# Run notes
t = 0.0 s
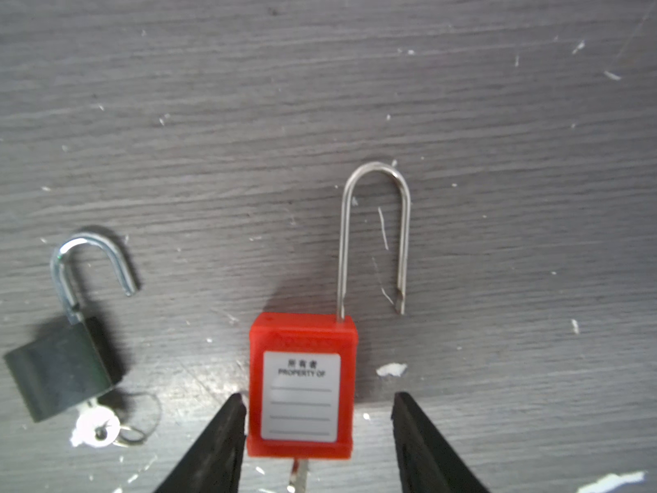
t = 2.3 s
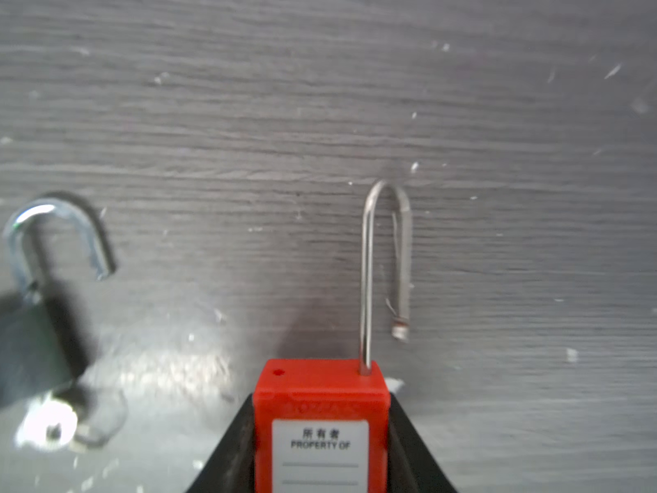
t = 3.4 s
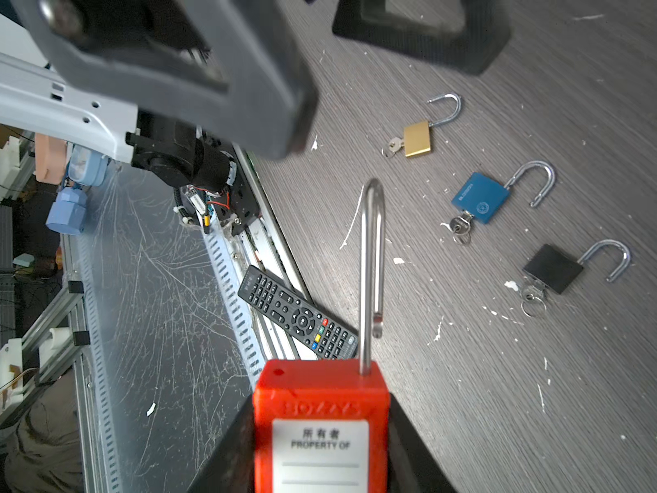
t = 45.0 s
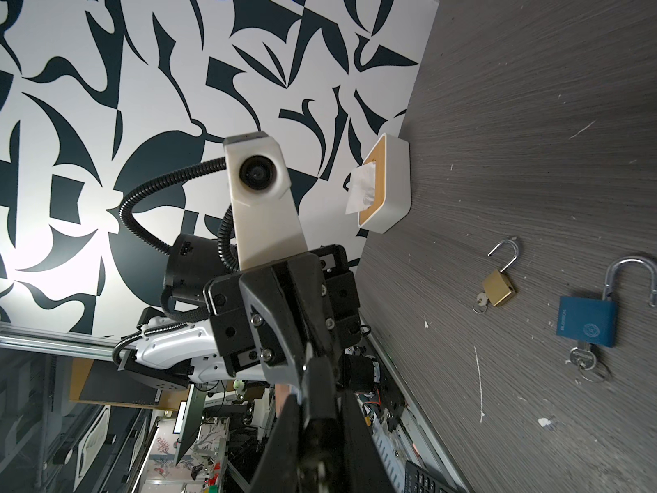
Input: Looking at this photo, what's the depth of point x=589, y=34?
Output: 30.3 centimeters
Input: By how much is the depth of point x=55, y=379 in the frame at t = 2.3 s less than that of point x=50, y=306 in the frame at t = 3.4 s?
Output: 55.1 centimeters
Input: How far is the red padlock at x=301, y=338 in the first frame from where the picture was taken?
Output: 9.6 centimeters
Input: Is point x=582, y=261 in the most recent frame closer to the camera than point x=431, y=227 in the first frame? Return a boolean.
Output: false
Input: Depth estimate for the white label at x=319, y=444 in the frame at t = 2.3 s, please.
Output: 7.5 centimeters
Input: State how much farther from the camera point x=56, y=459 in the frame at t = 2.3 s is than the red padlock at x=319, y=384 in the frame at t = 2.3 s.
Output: 2.2 centimeters
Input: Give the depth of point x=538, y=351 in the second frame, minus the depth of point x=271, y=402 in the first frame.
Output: 2.4 centimeters
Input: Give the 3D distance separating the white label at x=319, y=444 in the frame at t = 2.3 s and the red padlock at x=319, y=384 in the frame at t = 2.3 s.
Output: 1.4 centimeters
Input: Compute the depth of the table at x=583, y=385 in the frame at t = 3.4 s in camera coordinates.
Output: 22.7 centimeters
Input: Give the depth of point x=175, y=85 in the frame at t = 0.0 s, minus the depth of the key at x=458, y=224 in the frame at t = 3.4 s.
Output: -17.6 centimeters
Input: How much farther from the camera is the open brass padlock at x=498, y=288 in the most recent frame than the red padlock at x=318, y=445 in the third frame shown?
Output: 25.2 centimeters
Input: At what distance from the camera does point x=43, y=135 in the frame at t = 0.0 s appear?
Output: 10.7 centimeters
